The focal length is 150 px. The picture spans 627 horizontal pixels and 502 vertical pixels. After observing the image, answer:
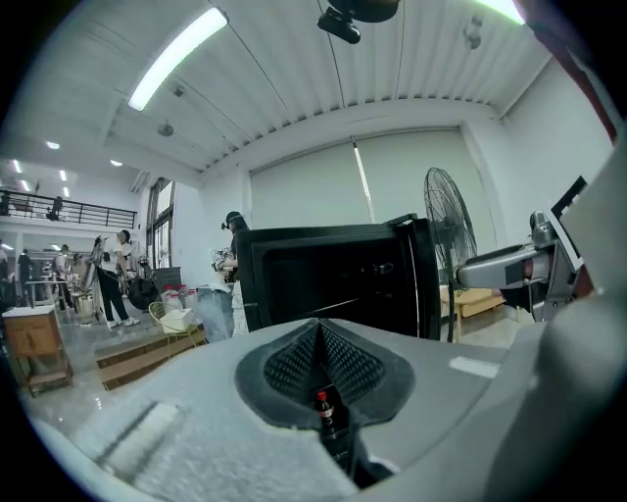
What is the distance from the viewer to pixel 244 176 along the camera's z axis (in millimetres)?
2104

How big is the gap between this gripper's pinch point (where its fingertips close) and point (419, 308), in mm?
327

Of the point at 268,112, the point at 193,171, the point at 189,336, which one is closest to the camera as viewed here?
the point at 189,336

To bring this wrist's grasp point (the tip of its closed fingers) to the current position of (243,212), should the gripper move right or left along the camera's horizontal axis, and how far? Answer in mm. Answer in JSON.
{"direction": "left", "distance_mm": 1072}

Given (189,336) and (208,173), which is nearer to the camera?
(189,336)

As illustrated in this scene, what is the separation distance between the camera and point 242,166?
207.0cm

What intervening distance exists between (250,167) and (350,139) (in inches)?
62.95

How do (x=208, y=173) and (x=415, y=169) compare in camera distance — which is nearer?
(x=415, y=169)

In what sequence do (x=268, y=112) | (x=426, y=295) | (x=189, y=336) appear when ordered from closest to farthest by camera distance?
(x=426, y=295), (x=189, y=336), (x=268, y=112)

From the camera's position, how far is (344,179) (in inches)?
72.26

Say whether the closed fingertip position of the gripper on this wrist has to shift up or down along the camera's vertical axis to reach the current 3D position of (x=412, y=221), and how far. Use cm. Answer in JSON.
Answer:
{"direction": "up", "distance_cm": 11.2}

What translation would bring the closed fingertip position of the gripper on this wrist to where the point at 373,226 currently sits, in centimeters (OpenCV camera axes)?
(11.3, -9.5, 18.6)

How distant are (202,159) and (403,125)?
317.4 cm

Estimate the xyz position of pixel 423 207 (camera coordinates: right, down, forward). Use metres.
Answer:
(1.359, -0.495, 1.591)

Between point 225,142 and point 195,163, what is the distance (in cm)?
76.4

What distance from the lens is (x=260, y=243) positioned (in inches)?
8.40

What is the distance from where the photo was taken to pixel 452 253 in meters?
0.75

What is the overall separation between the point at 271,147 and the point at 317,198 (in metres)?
1.02

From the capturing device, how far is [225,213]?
209.3 centimetres

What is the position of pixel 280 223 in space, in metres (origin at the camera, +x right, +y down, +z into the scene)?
(-0.499, -0.337, 2.061)

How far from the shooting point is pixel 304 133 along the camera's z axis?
66.75 inches

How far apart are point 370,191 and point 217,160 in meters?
2.55

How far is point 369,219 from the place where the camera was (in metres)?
1.76

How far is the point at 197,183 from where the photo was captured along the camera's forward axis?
2232 mm

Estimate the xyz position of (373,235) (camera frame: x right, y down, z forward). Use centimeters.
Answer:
(12.0, -2.2, 29.4)

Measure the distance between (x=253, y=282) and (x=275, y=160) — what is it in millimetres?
2415
